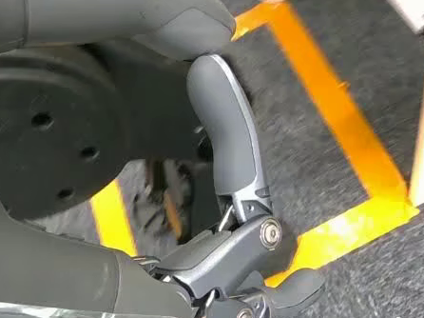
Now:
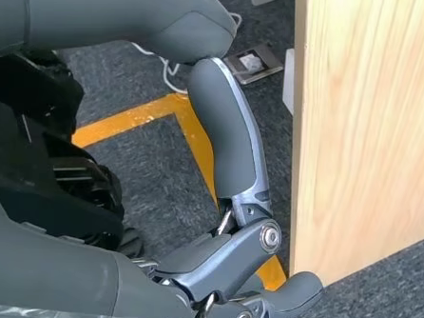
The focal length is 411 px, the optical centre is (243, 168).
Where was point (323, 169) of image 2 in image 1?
out of view
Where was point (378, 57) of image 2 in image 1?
out of view
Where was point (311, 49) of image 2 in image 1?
out of view
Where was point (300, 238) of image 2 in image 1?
out of view
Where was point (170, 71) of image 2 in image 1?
out of view
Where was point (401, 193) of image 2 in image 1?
out of view
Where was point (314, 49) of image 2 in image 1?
out of view
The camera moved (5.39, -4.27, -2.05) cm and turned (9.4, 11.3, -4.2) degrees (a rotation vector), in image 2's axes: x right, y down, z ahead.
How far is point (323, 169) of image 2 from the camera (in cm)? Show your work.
Same point in image 1: out of view, so can't triangulate
Depth: about 44.0 cm
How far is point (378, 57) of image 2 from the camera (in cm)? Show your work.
Same point in image 1: out of view, so can't triangulate
Depth: about 33.6 cm
